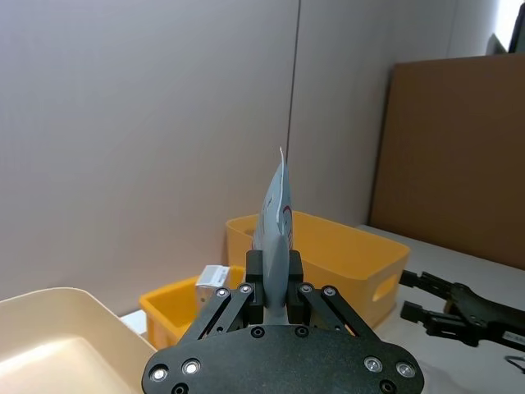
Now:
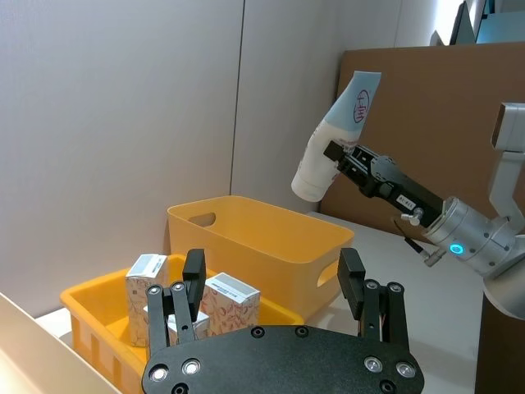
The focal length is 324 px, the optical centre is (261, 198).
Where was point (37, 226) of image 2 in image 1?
[117, 237]
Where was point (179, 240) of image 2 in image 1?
[236, 251]
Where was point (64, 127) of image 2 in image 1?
[142, 149]
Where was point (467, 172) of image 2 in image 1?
out of view
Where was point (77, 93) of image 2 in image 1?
[153, 119]
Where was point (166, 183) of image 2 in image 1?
[225, 198]
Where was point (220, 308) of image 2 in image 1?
hidden
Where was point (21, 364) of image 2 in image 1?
[108, 358]
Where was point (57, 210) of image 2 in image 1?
[134, 223]
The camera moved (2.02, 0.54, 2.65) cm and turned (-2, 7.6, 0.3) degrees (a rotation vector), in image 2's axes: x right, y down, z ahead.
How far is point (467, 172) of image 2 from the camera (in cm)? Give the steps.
In image 1: out of view, so can't triangulate
Depth: about 80.0 cm
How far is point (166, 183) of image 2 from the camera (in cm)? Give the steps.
In image 1: (225, 198)
Lens distortion: small
Without the rotation = (225, 198) rotated by (2, -7.6, -0.3) degrees = (181, 187)
Parallax in x = 181 - 166 = 15 px
Pixels from centre = 181 - 261 = -80 px
Depth = (focal length * move right - pixels from centre * move ahead) / parallax = (324 * 2.02 - (-80) * 2.65) / 15 = (654.48 - (-212)) / 15 = 866.48 / 15 = 57.8 cm
